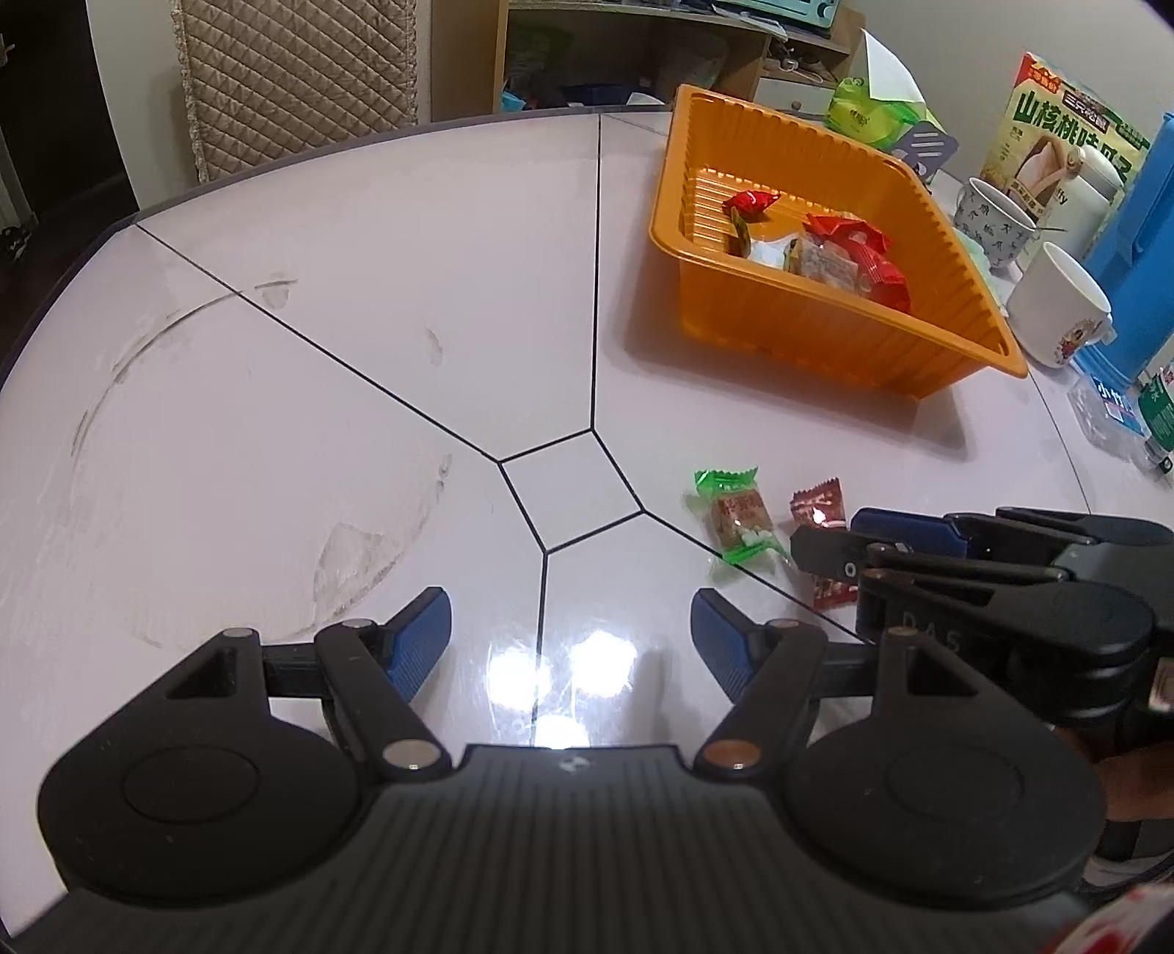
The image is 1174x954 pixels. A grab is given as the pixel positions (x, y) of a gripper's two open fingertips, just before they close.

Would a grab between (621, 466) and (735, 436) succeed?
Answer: No

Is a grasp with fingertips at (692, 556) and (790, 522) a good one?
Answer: Yes

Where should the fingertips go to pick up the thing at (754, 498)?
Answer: [[687, 536], [774, 503]]

